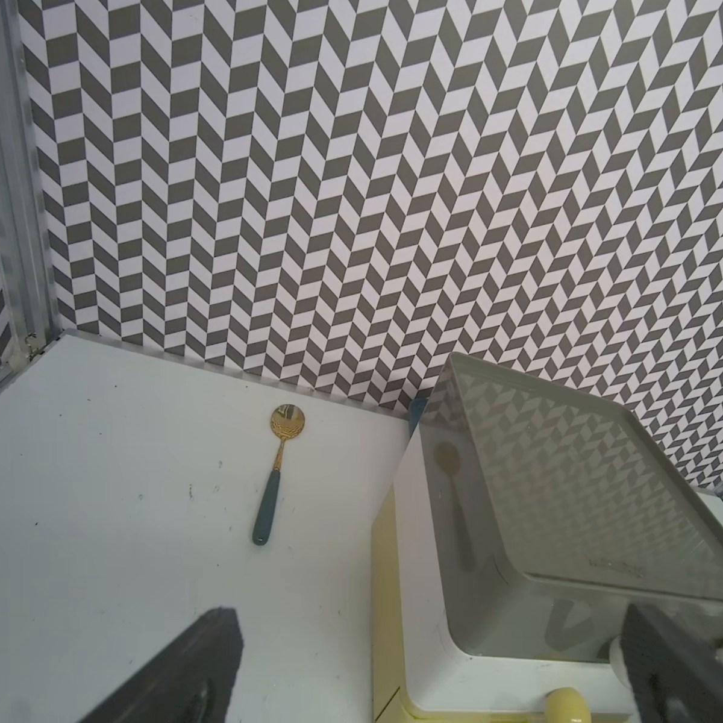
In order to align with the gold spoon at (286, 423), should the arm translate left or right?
My answer: left.
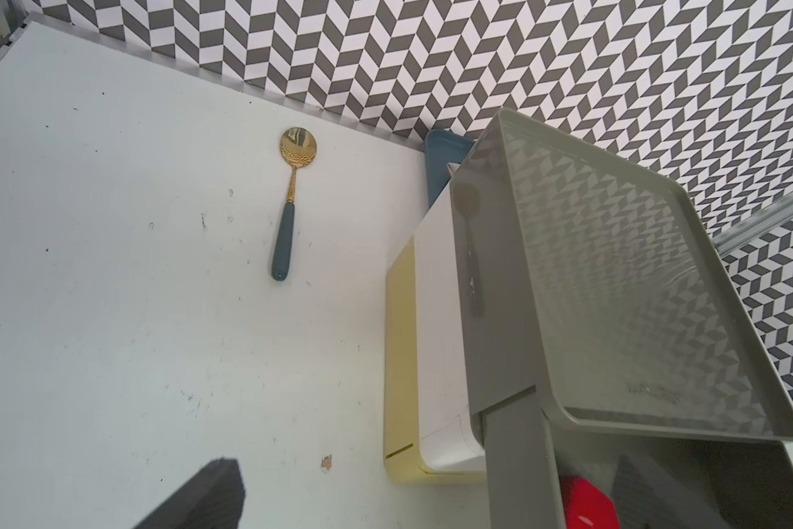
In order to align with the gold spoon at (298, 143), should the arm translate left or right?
My answer: left.
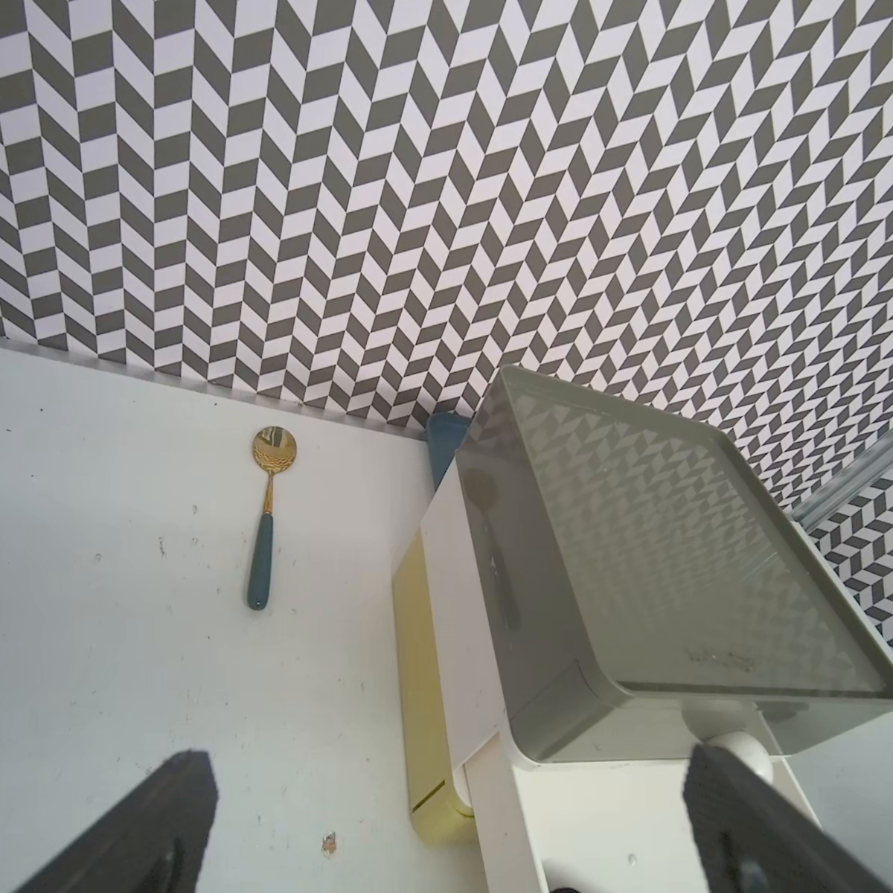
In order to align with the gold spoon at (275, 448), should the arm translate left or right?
My answer: left.
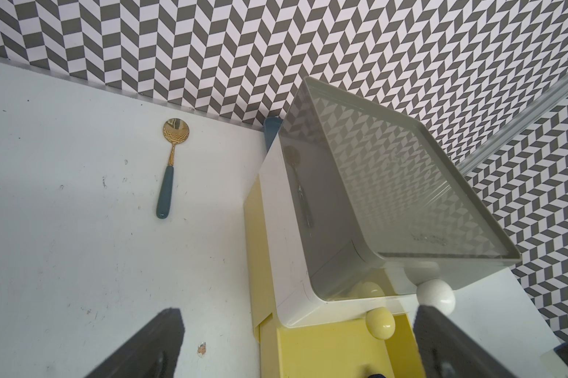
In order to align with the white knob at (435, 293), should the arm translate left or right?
My answer: right.
